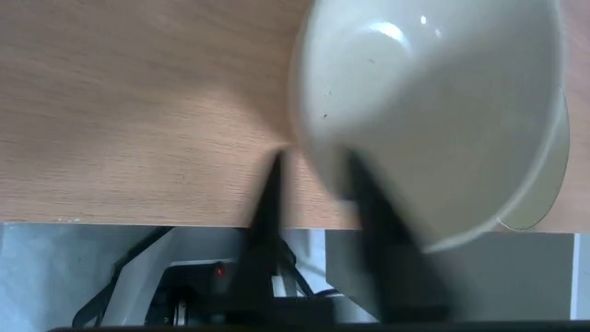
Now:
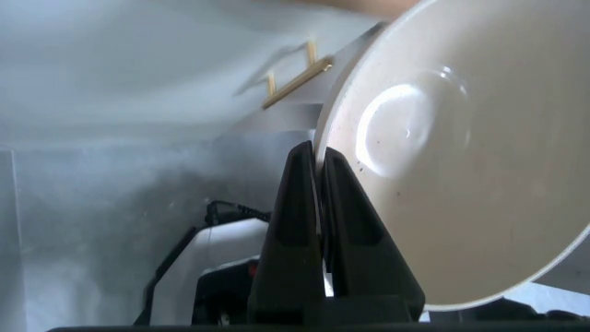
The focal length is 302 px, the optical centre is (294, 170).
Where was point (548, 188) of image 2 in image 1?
out of view
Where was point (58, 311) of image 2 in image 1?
[26, 284]
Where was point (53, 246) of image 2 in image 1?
[34, 225]
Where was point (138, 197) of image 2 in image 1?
hidden
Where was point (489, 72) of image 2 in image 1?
out of view
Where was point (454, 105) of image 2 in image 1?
out of view
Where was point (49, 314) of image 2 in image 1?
[16, 286]
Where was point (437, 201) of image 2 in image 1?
out of view
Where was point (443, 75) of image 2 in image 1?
out of view
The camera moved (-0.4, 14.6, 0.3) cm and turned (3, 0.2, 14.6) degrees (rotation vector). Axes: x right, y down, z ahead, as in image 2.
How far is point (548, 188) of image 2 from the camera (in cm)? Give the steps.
Same point in image 1: out of view, so can't triangulate
Estimated depth ~ 15.3 cm
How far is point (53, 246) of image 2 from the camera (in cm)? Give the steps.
Same point in image 1: (34, 225)
Lens distortion: small
With the camera's turn undone = (34, 225) rotated by (-3, -0.2, -14.6) degrees = (53, 307)
Shift in y = 307 - 246 = 61 px
Pixels from centre = 307 - 170 = 137 px
Depth = (focal length * move down - pixels from centre * move ahead) / shift = (302 * 14.6 - 137 * 0.3) / 61 = (4409.2 - 41.1) / 61 = 4368.1 / 61 = 71.6 cm
